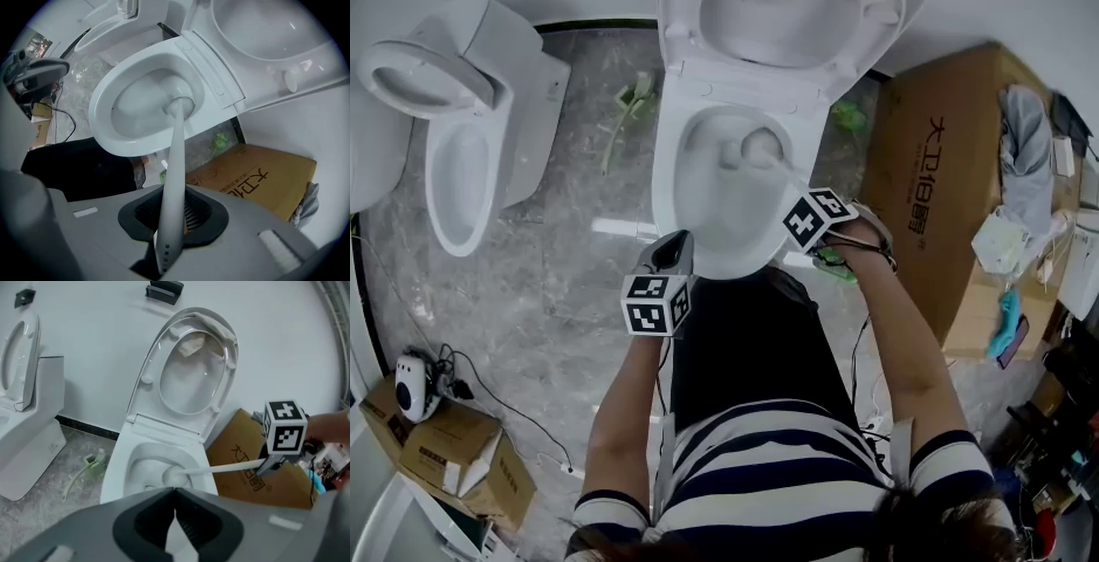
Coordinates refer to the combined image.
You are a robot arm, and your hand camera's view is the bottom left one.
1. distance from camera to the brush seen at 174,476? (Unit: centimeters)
39.3 centimeters
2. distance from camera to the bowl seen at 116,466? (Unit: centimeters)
24.6 centimeters
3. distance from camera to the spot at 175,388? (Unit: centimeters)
45.1 centimeters
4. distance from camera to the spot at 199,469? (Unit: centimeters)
34.3 centimeters
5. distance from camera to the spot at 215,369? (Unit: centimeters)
43.3 centimeters
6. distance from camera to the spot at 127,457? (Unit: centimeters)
28.3 centimeters
